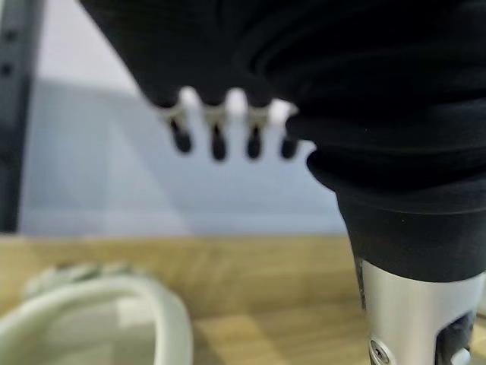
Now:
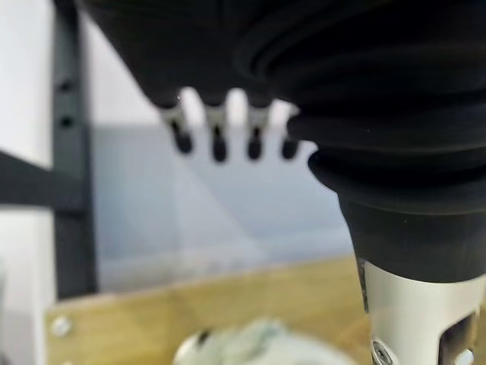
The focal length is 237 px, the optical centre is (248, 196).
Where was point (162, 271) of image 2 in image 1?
[86, 231]
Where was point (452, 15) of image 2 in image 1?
on the gripper
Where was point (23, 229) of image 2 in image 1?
out of view
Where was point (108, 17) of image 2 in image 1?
on the gripper
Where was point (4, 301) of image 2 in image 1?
out of view
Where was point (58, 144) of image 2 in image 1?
out of view
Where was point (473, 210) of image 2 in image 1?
on the gripper
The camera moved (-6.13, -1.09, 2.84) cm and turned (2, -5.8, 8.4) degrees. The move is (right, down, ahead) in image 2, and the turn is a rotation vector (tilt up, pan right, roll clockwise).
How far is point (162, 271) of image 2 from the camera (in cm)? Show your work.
Same point in image 1: (86, 231)
Lens distortion: small
With the camera's turn undone = (86, 231) rotated by (-2, 5.8, -8.4) degrees = (125, 258)
Parallax in x = 125 - 162 = -37 px
Pixels from centre = 125 - 248 = -123 px
Depth = (focal length * move right - pixels from centre * move ahead) / parallax = (237 * (-6.13) - (-123) * 2.84) / (-37) = (-1452.81 - (-349.32)) / (-37) = -1103.49 / (-37) = 29.8 cm
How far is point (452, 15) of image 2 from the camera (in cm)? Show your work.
Same point in image 1: it moves with the camera, so can't triangulate
Depth by eye: about 4.3 cm
